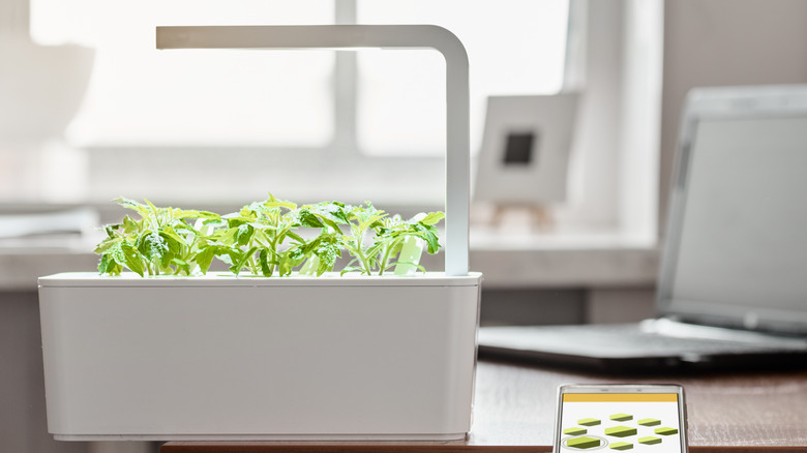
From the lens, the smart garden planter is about 0.834m away.
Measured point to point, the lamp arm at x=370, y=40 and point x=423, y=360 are 0.211m apart.
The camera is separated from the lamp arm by 0.851m.
